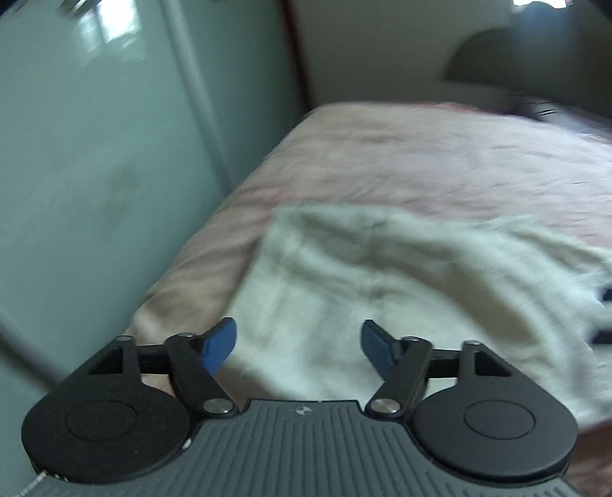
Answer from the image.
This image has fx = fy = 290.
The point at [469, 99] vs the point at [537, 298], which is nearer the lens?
Looking at the point at [469, 99] and the point at [537, 298], what sits nearer the lens is the point at [537, 298].
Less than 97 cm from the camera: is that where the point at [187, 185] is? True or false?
true
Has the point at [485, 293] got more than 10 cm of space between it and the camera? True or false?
true
